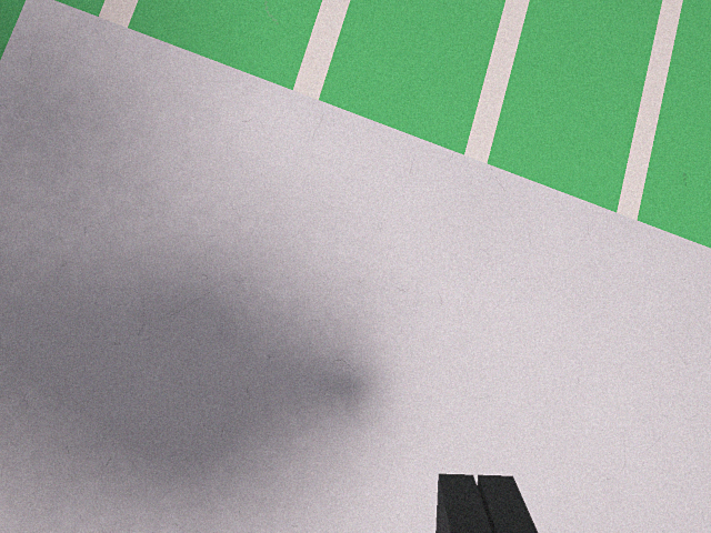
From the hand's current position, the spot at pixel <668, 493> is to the right.
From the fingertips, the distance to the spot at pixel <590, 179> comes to twelve centimetres.
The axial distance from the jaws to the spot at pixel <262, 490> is four centimetres.
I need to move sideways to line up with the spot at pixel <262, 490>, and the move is five centimetres left.
